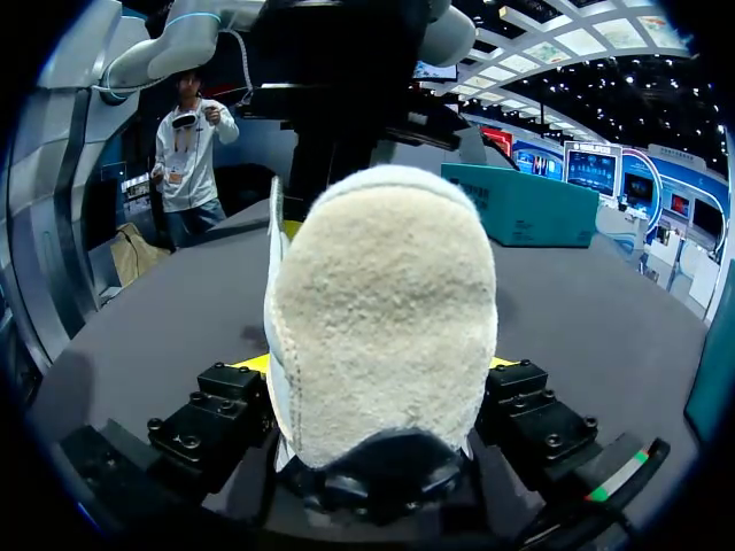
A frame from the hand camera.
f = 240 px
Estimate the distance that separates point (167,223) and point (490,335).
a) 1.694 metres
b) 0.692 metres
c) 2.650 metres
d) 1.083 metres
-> a
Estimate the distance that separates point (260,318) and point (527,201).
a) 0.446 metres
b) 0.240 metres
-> a
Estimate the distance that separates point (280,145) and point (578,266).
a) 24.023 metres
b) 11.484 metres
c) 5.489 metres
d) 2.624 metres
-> d
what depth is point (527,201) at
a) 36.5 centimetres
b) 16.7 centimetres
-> a
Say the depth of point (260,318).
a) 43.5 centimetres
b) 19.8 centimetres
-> b
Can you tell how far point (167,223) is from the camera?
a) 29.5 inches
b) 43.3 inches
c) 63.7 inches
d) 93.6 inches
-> b
